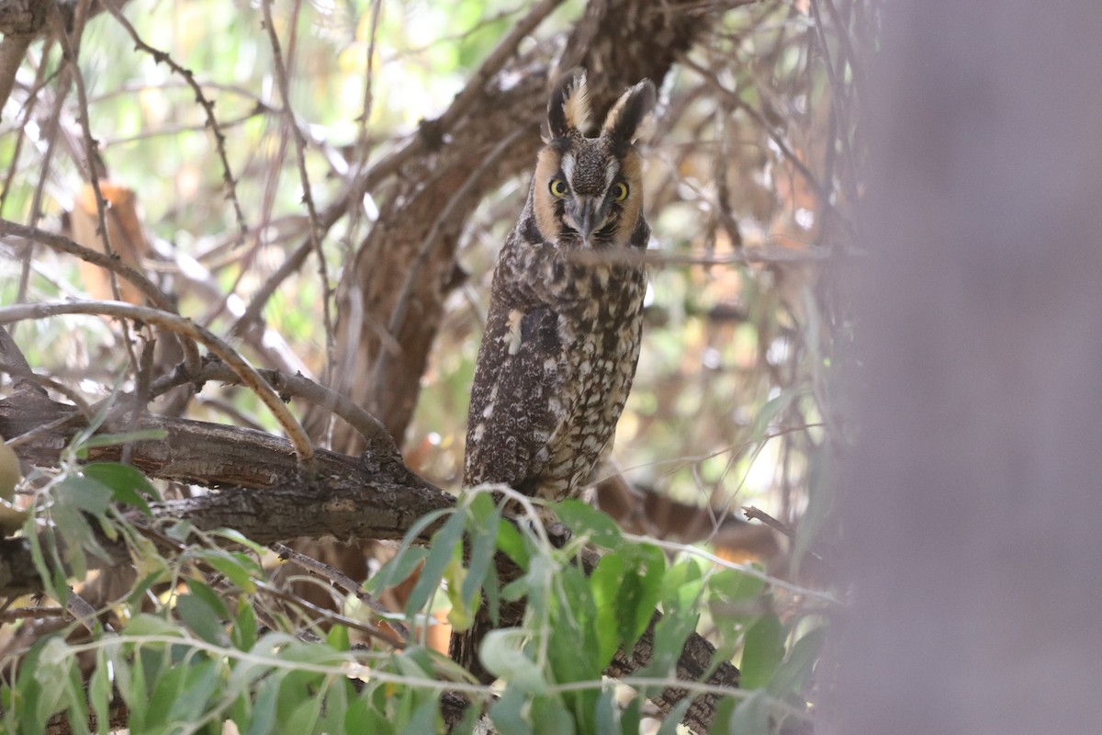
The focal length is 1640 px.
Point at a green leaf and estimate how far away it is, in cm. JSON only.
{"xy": [607, 604], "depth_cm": 94.8}
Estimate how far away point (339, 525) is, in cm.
106.9
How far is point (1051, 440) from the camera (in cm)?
75.0
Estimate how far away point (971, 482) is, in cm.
76.3
